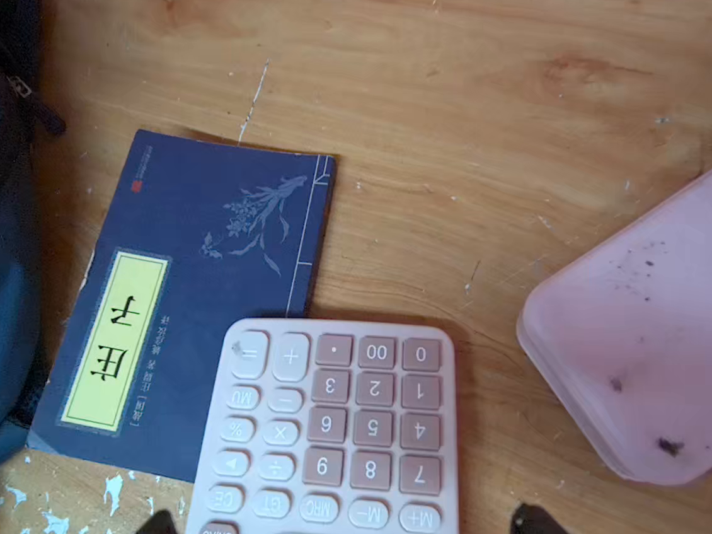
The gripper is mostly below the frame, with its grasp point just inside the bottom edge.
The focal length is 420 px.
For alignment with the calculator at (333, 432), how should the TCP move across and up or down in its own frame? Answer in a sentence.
Go 5 mm left and 61 mm down.
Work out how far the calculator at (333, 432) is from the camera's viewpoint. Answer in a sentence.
I'd estimate 200 mm.
